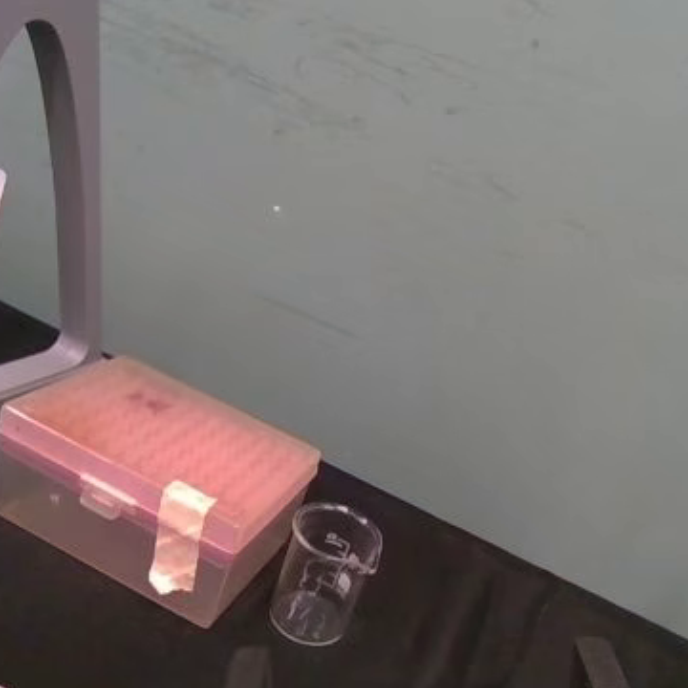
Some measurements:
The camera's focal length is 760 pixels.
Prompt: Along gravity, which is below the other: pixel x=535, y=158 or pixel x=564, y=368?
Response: Pixel x=564, y=368.

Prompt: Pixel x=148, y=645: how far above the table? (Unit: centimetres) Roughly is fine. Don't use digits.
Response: Zero centimetres.

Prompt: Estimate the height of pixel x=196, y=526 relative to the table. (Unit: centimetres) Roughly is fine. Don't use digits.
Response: Five centimetres.

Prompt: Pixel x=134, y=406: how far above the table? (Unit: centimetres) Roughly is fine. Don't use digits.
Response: Five centimetres.

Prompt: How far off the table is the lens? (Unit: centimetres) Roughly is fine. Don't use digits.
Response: Twenty-three centimetres.

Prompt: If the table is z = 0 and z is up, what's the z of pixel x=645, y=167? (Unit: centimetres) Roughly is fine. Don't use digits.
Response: Twenty-one centimetres.

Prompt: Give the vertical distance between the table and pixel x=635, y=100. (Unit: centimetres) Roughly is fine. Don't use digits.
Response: Twenty-five centimetres.

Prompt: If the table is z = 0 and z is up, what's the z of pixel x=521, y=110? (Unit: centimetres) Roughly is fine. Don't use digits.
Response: Twenty-one centimetres.

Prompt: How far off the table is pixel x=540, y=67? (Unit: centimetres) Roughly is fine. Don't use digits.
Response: Twenty-five centimetres.

